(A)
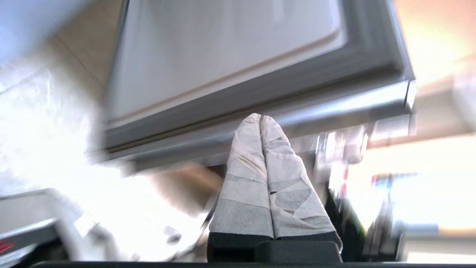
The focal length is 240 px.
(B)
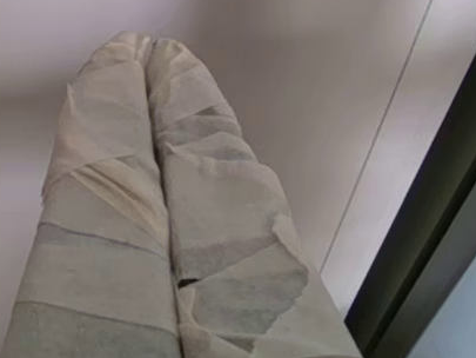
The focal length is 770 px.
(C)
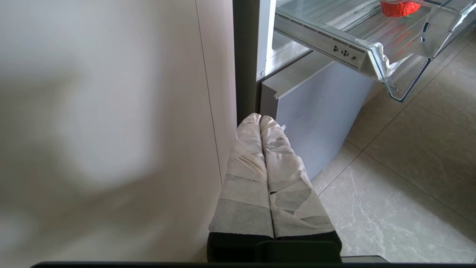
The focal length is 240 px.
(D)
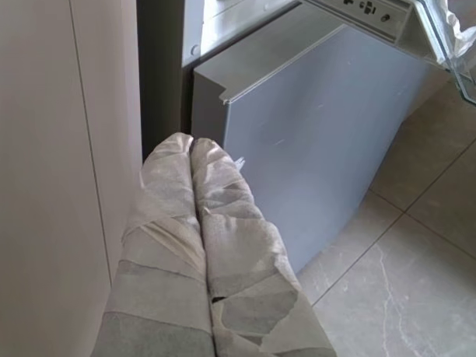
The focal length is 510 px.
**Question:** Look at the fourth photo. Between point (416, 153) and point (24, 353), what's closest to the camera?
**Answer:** Point (24, 353).

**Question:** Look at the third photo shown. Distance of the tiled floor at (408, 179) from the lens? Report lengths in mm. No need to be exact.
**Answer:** Around 1221 millimetres.

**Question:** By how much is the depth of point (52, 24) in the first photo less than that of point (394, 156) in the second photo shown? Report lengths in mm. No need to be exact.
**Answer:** 202 millimetres.

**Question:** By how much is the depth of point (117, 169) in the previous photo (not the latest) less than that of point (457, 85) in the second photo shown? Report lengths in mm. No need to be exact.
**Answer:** 361 millimetres.

